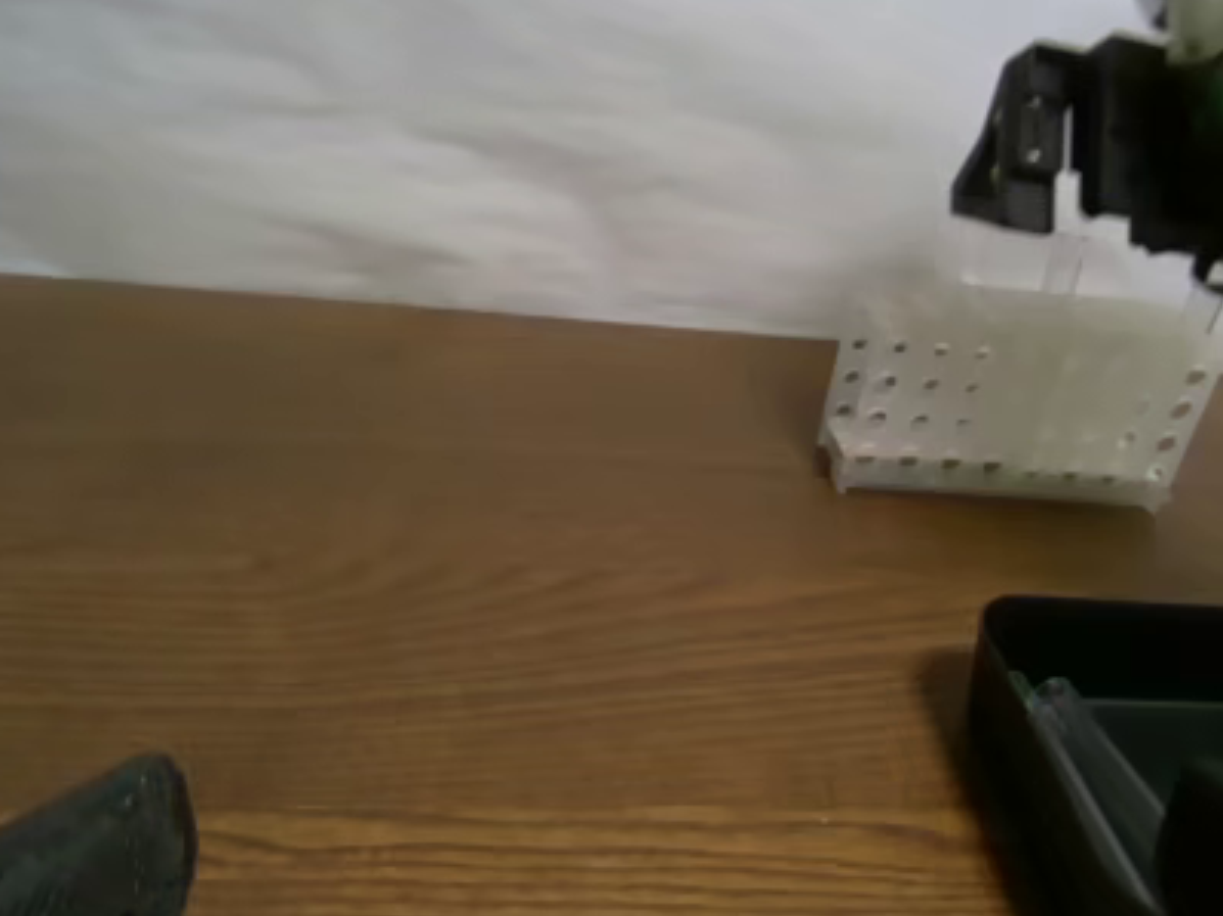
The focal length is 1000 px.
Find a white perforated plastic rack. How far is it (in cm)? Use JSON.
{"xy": [1013, 390], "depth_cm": 47.8}
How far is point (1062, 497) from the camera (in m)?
0.513
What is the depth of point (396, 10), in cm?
52.9
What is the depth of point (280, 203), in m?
0.577
